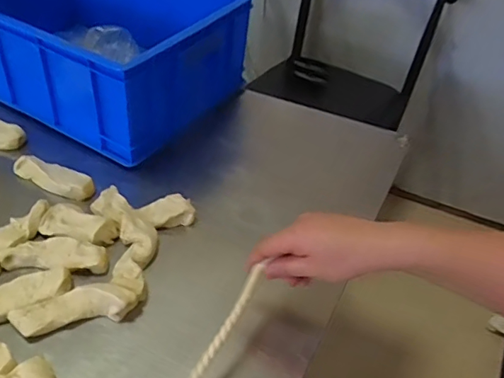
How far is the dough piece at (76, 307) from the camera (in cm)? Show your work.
Edges: (9, 321), (144, 295)
Real span ≈ 16.7 cm
Apparent span = √((144 − 9)² + (321 − 295)²) = 137 px
Focal length ≈ 490 px
Distance = focal length × real span ÷ apparent span = 490 × 16.7 ÷ 137 = 59.7 cm
